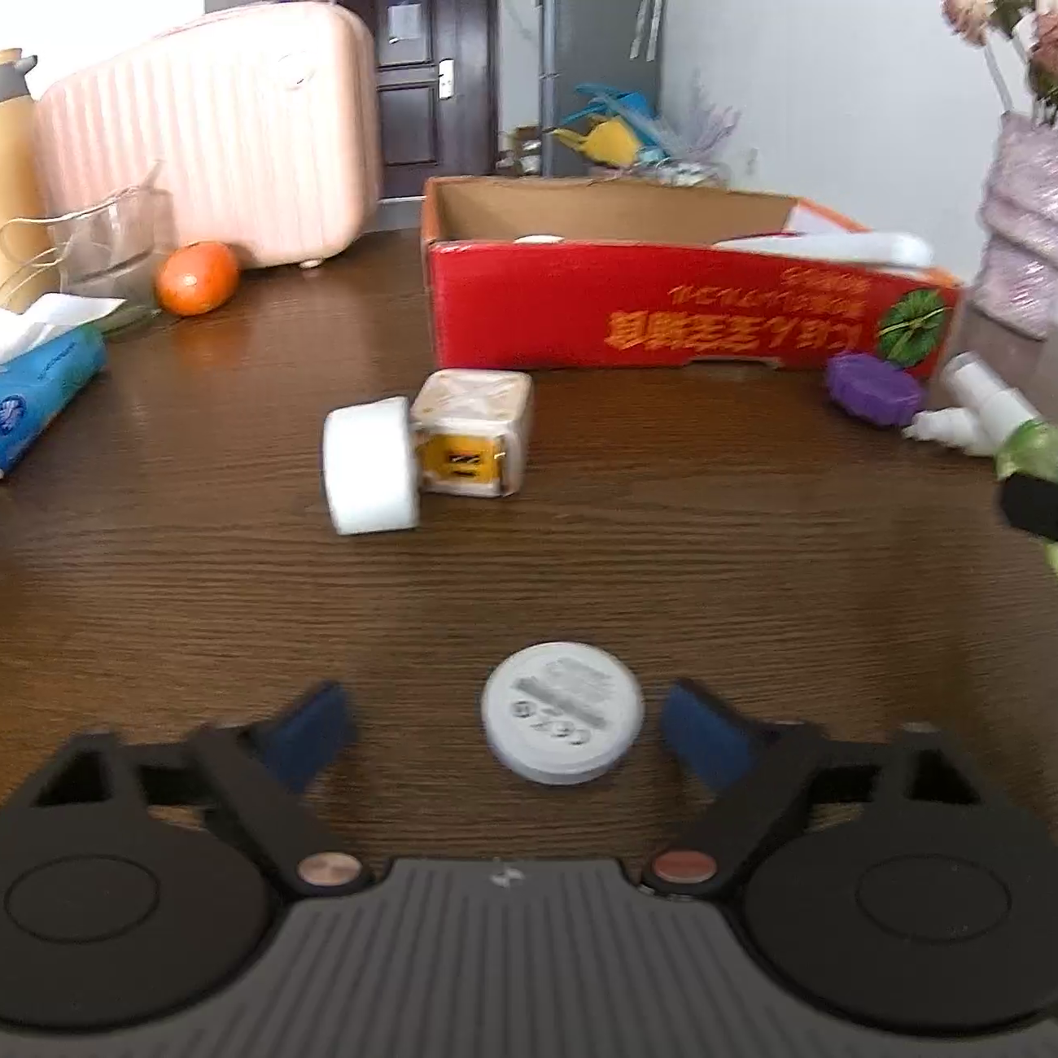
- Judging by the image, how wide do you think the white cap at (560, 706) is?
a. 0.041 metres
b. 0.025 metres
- a
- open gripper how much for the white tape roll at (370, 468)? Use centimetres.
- 2.9 centimetres.
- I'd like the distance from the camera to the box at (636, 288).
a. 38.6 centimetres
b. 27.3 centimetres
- b
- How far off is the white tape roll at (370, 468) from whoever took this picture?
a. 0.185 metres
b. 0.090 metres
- a
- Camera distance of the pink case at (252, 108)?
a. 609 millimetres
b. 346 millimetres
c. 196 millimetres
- b
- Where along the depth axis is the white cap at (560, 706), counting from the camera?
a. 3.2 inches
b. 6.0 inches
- b
